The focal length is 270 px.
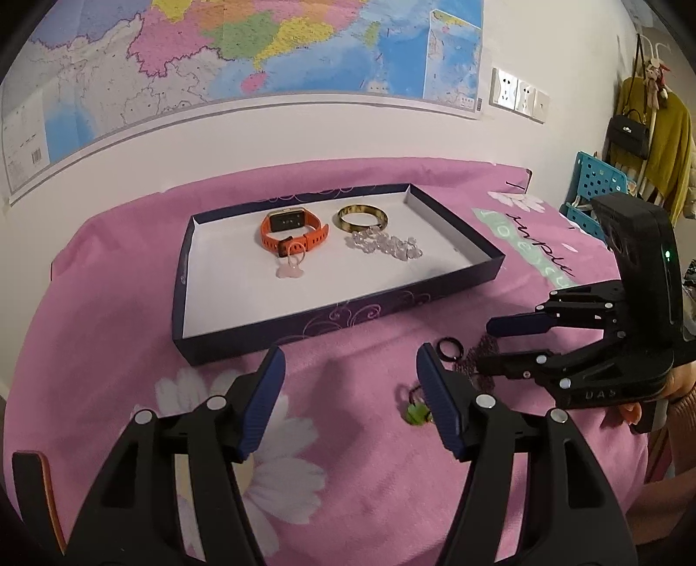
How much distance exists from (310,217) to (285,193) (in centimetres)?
10.9

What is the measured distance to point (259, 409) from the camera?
0.082 metres

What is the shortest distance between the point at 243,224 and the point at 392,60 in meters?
0.341

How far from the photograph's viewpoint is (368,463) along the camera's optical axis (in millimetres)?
127

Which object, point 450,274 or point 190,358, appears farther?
point 450,274

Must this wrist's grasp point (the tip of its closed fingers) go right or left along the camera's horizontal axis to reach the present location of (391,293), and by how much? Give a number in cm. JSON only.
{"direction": "right", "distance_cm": 3.1}

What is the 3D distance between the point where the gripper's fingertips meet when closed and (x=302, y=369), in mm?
60

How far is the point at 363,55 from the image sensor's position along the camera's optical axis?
0.964ft

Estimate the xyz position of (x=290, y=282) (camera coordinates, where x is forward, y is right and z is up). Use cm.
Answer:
(23.6, -5.3, -0.1)

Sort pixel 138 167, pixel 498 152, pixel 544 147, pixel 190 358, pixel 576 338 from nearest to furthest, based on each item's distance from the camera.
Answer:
pixel 190 358 → pixel 576 338 → pixel 138 167 → pixel 498 152 → pixel 544 147

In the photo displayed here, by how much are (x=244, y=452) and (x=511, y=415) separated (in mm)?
82

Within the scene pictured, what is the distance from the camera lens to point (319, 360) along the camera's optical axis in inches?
7.09

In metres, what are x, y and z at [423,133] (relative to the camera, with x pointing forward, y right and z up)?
(0.419, 0.133, 0.266)

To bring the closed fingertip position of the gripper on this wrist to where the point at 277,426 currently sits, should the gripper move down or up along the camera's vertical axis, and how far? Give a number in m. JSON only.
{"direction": "down", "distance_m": 0.053}

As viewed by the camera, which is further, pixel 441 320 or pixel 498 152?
pixel 498 152

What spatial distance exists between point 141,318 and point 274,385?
0.183 metres

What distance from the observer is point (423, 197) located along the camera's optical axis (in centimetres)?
34.3

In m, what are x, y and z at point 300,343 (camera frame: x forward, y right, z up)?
(0.190, -0.036, -0.046)

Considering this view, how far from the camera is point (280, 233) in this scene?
0.296m

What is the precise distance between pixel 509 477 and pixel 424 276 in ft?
0.727

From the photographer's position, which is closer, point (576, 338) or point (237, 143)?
point (576, 338)

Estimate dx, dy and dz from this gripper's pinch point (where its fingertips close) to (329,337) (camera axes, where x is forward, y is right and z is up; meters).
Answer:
(0.065, -0.015, -0.007)

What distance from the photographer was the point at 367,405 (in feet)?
0.513

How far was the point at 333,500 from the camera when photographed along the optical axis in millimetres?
108

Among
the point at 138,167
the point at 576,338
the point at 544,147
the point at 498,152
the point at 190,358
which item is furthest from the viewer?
the point at 544,147

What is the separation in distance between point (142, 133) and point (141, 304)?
24.7 centimetres

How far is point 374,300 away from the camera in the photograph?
0.630 ft
